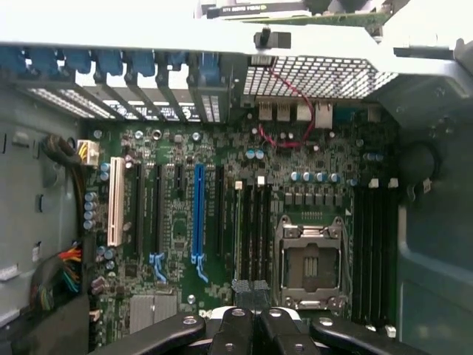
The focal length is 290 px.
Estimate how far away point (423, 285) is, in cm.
26.4
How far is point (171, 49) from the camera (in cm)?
15.2
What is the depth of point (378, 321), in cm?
29.3
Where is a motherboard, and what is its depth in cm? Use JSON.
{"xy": [202, 212], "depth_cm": 29.2}
